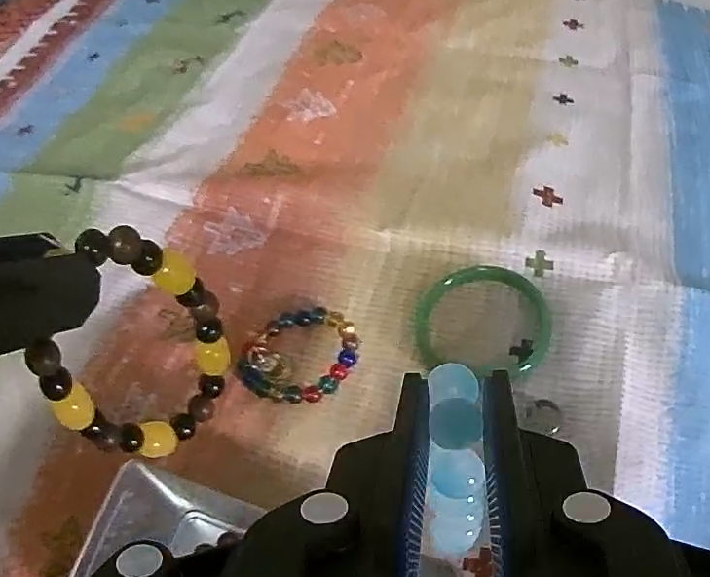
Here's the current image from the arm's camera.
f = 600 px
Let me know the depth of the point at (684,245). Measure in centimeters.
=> 33.0
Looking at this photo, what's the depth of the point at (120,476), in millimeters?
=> 223
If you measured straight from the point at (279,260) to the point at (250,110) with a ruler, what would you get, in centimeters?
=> 15.6
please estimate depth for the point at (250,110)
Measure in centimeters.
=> 45.5
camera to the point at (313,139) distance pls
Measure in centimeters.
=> 42.6
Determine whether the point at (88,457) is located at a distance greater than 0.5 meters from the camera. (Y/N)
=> N
